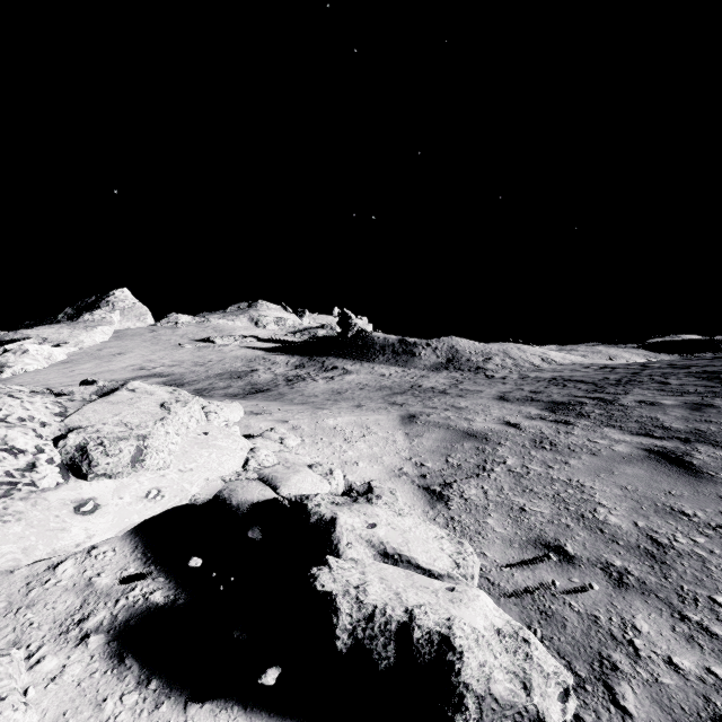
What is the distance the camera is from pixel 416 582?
77.5 inches

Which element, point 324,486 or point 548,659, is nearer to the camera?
point 548,659

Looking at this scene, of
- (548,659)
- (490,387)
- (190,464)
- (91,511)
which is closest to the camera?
(548,659)

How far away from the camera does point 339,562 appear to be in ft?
6.48

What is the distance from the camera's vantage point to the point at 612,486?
3.91 meters

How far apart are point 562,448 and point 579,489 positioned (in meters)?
1.34

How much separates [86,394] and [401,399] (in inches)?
343

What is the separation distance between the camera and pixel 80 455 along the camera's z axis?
2.15 m

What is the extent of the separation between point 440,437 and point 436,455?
0.86 metres

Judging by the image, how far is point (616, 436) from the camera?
5742 millimetres

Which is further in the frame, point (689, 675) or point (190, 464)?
point (190, 464)

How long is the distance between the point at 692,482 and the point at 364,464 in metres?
3.59

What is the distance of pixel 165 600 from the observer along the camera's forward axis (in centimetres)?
204

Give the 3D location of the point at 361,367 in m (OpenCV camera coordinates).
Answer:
(0.04, 0.46, 26.59)

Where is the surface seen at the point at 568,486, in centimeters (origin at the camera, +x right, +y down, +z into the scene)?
(228, 139, 398)

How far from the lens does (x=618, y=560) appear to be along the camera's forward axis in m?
2.75

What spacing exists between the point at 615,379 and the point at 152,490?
14.4 metres

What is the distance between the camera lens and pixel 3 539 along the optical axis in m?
1.69

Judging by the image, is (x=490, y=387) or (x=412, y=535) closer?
(x=412, y=535)

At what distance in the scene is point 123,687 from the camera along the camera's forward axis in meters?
1.57

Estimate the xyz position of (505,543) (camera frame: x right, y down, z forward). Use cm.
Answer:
(123, 154, 305)

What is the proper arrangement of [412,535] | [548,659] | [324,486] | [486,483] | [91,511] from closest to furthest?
[548,659], [91,511], [412,535], [324,486], [486,483]

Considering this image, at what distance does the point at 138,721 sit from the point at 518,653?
168cm
